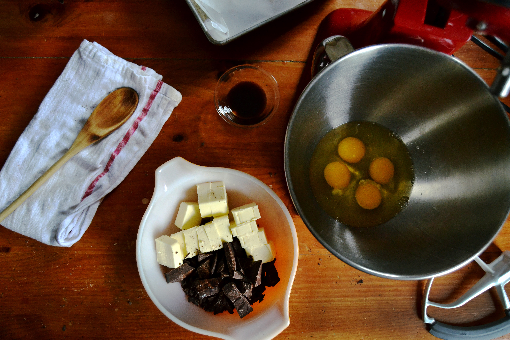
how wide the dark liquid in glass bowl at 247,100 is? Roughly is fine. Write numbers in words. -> Five centimetres.
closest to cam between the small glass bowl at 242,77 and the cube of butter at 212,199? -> The cube of butter.
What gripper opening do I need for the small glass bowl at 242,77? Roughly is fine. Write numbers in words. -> Nine centimetres.
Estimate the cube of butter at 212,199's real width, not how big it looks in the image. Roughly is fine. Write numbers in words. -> Three centimetres.
